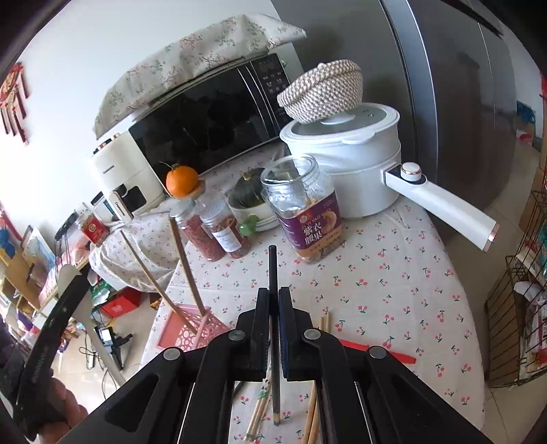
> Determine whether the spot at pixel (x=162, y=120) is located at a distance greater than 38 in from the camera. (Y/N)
N.
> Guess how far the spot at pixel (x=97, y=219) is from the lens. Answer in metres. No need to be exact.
The camera is 0.61 m from the spot at pixel (x=97, y=219).
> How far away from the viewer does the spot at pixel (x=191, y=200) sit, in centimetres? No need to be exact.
Roughly 38 cm.
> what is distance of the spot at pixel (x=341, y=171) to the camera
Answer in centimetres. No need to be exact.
31 cm or so.
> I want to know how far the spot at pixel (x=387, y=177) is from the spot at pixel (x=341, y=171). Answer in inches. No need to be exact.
Roughly 3 in.
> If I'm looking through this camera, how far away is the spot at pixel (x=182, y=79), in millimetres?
Its depth is about 365 mm.
